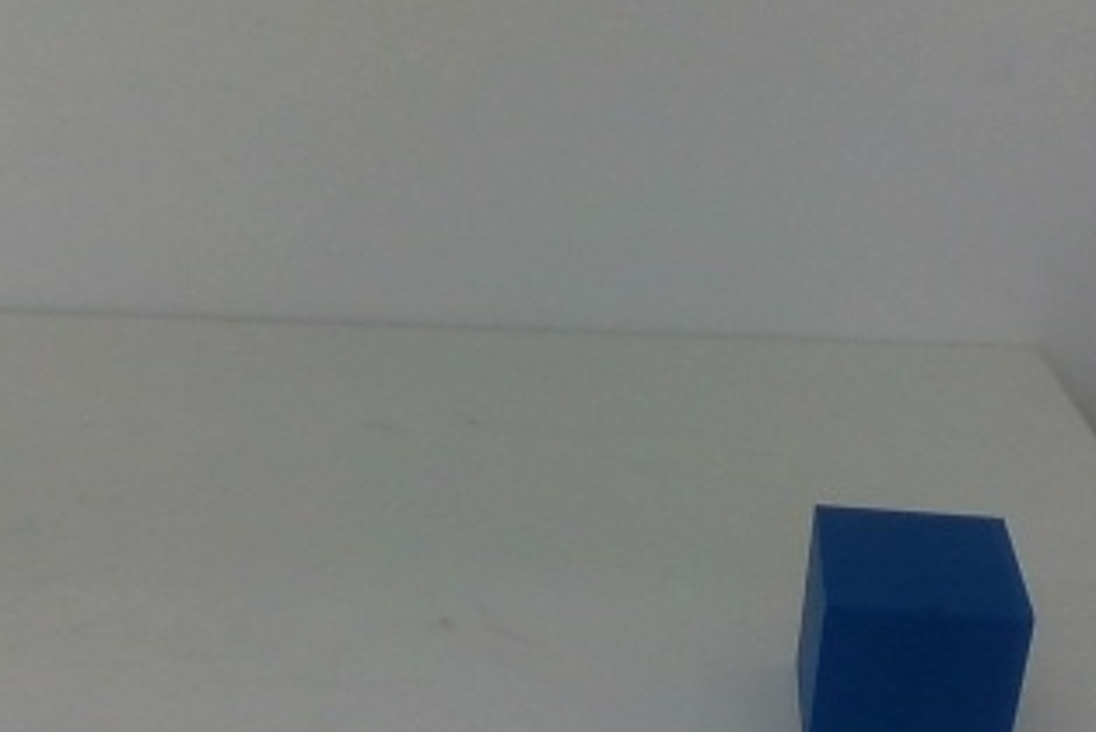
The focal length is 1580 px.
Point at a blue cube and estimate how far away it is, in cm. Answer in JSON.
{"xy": [905, 639], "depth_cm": 37.0}
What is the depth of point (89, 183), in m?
0.609
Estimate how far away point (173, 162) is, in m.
0.607
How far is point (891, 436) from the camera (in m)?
0.577
